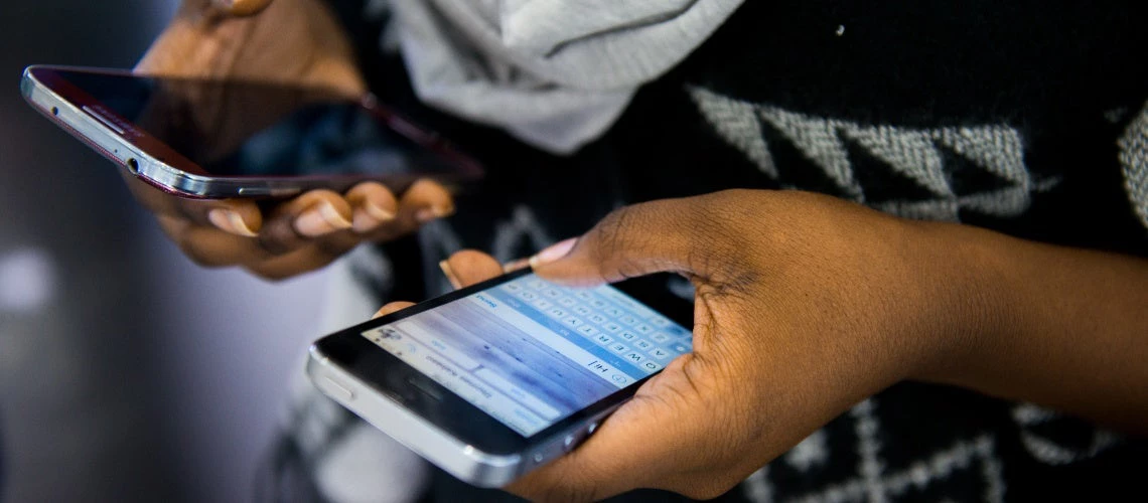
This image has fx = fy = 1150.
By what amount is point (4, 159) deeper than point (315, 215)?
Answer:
About 4.2 in.
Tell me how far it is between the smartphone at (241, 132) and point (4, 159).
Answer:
About 5.3 in.
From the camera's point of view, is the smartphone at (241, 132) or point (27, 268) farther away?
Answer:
Point (27, 268).
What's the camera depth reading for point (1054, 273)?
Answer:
About 11.9 in.
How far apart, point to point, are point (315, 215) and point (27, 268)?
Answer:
About 7.2 in.
